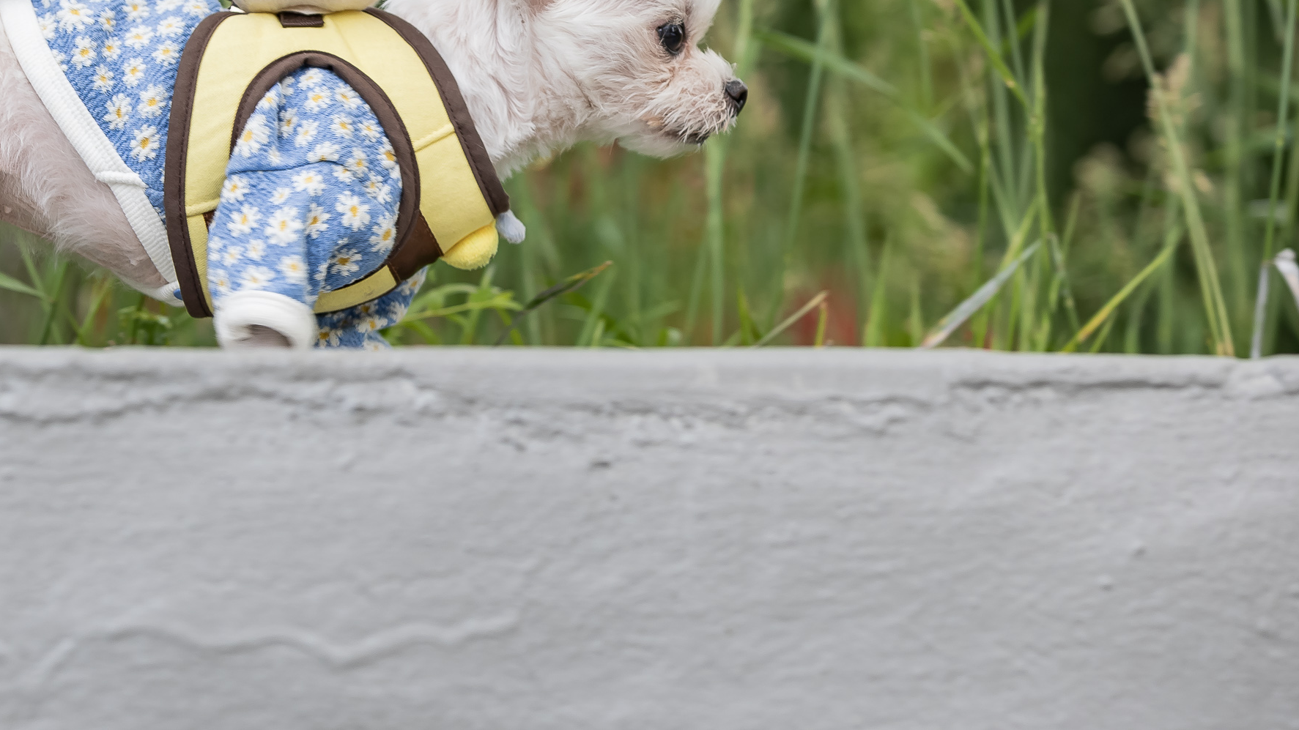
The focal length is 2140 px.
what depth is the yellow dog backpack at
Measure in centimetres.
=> About 68.5 cm.
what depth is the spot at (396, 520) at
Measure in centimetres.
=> About 61.4 cm.
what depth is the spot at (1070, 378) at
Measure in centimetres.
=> About 63.4 cm.
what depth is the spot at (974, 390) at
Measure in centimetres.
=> About 63.2 cm.
